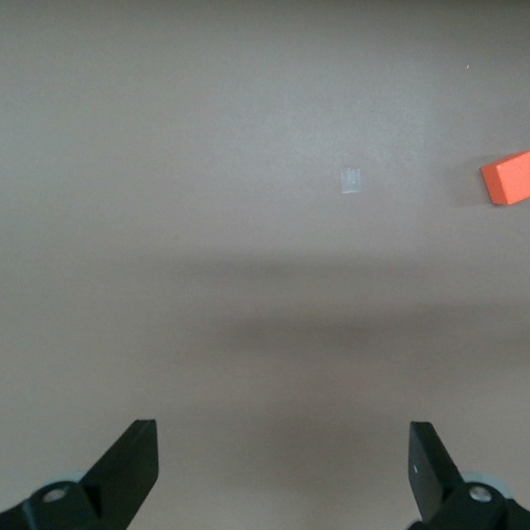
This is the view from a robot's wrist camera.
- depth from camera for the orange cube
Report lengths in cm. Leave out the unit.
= 49.2
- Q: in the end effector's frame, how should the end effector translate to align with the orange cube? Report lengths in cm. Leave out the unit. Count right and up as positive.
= (+24.5, +14.0)
